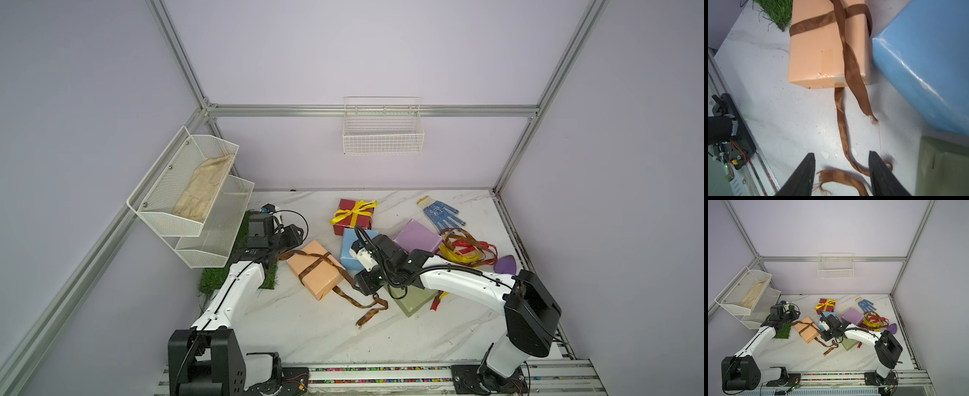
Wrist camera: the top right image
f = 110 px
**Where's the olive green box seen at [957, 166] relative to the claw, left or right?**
right

